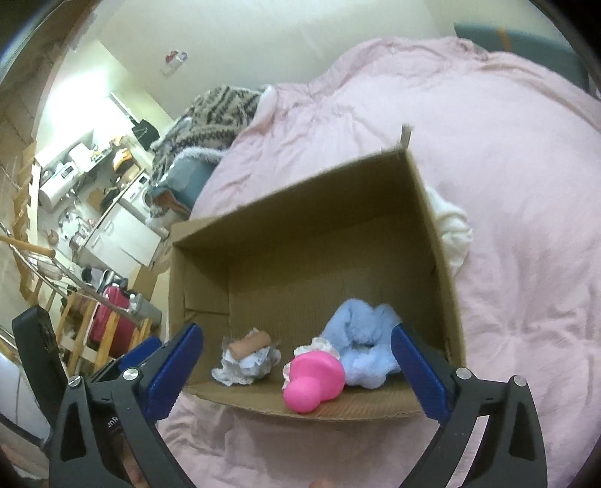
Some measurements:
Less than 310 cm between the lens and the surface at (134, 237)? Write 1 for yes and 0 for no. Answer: 1
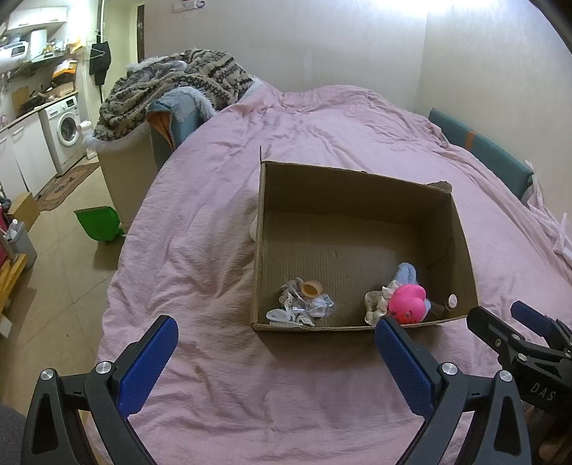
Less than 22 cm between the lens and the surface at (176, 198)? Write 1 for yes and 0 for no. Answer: 0
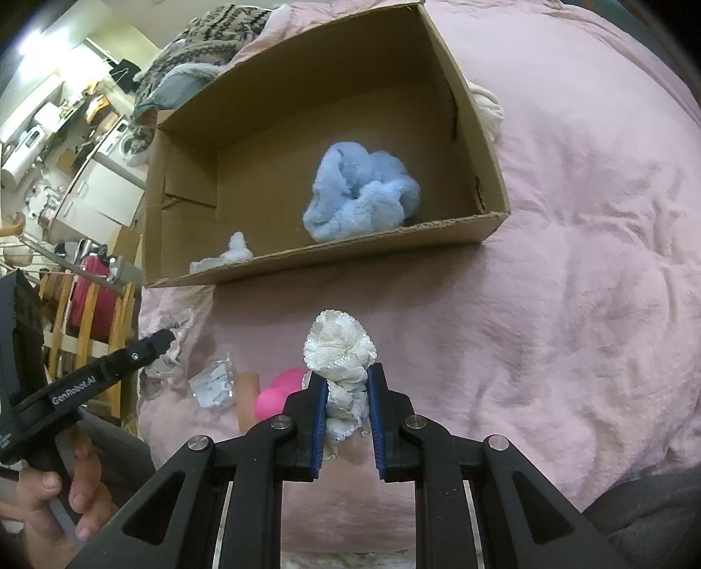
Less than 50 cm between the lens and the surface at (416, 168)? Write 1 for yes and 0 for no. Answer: 1
